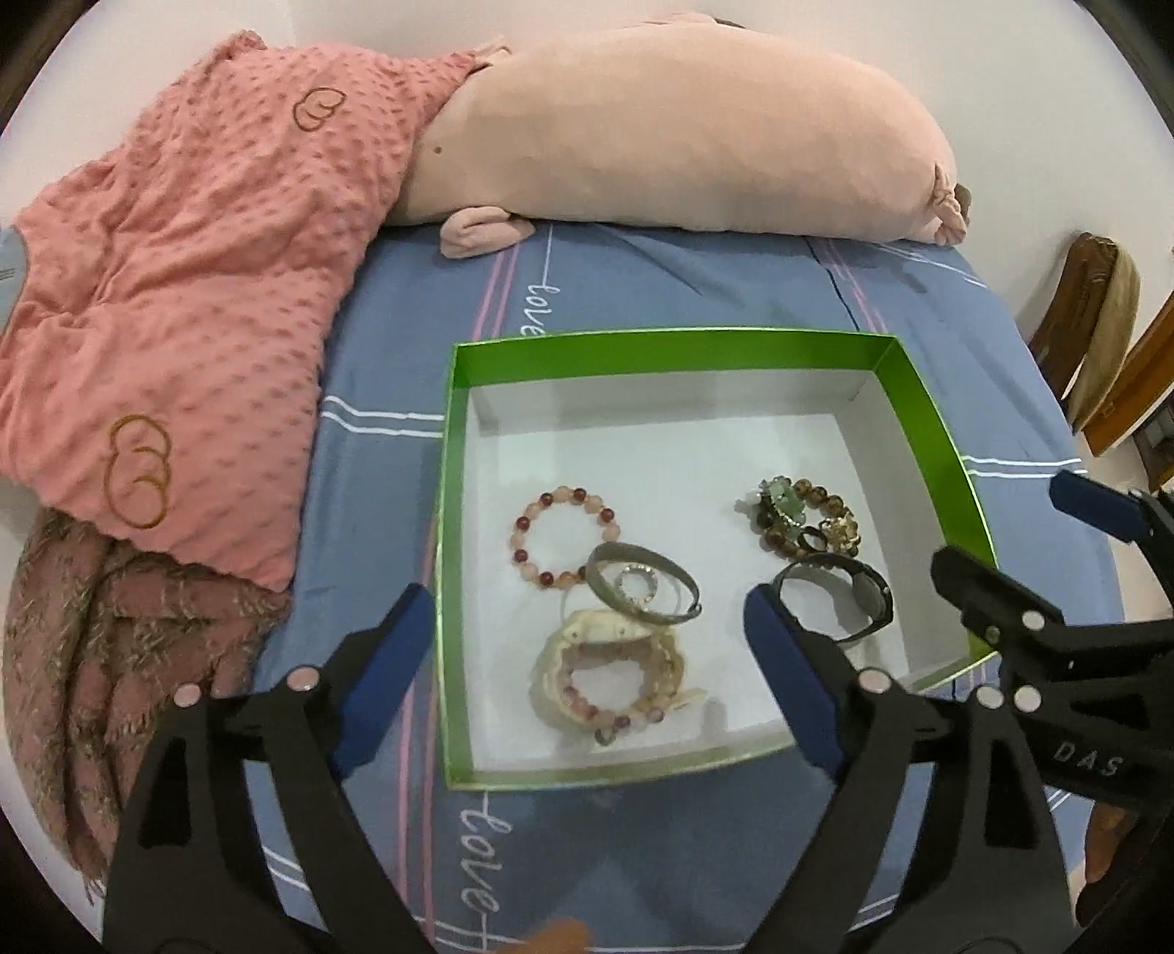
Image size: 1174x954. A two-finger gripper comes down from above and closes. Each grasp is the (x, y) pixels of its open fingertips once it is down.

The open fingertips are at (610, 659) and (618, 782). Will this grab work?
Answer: No

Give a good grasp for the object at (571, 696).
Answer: [[530, 648], [715, 626]]

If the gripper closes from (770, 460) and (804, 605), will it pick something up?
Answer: Yes

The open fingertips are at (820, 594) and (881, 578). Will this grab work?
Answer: Yes

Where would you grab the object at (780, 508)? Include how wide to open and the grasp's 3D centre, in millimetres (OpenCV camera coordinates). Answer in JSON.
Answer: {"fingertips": [[819, 600], [890, 580]], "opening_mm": 54, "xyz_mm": [153, 69, 214]}

